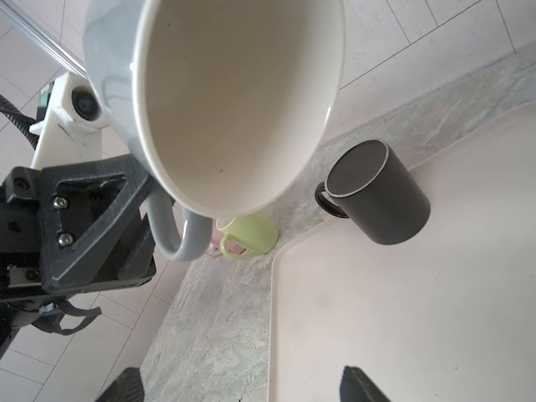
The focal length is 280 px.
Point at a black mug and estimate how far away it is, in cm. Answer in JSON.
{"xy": [375, 195], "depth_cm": 30.1}
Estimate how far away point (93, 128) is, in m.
0.21
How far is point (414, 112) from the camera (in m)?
0.45
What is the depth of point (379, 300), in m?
0.32
